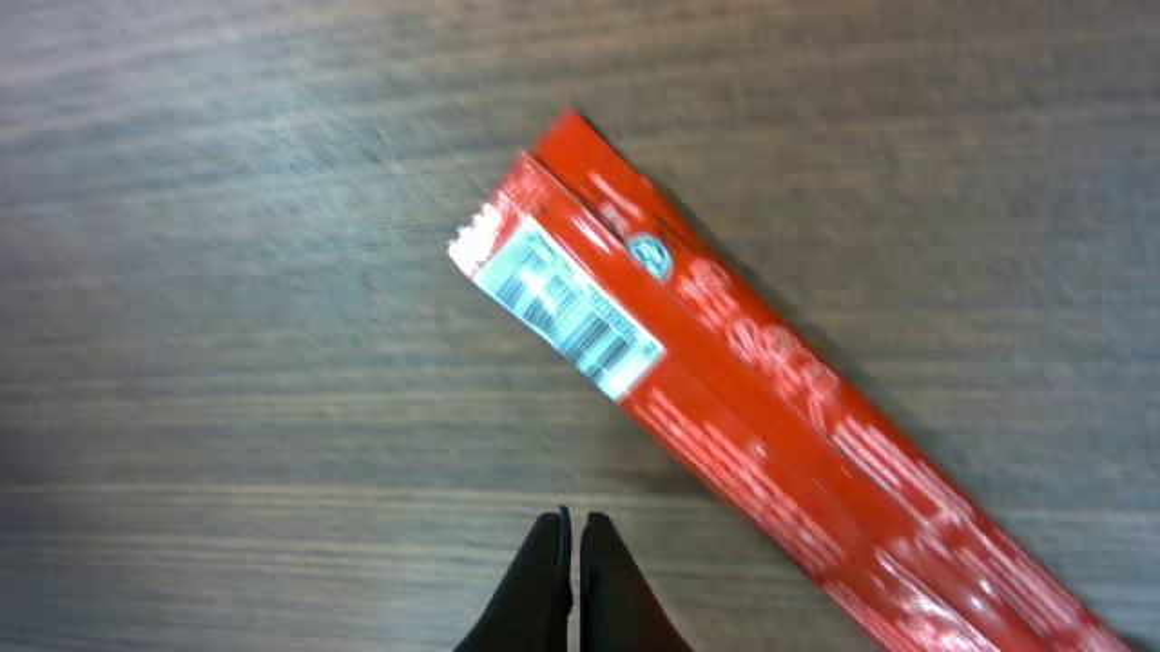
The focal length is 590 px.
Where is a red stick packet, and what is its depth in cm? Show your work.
Pixel: (582, 252)
Edges: (732, 500), (845, 380)
Apparent size = √((845 - 732)² + (500 - 380)²) = 165 px
Real size ≈ 2.7 cm
Distance = focal length · real size / apparent size = 590 · 2.7 / 165 = 9.7 cm
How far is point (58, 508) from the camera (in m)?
0.140
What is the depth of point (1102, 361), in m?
0.091
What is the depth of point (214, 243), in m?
0.120
